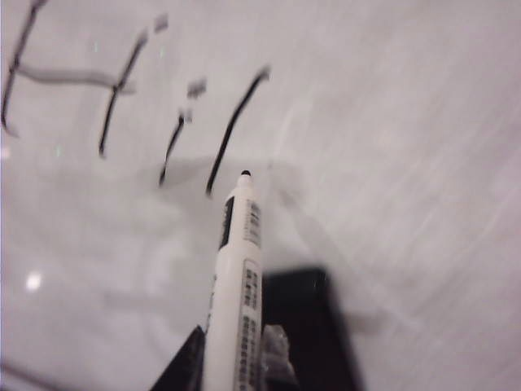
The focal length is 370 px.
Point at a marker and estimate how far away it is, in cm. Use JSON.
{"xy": [232, 346], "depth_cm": 8.7}
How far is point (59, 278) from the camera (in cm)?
26.1
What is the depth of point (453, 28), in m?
0.16
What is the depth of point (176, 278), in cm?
24.3
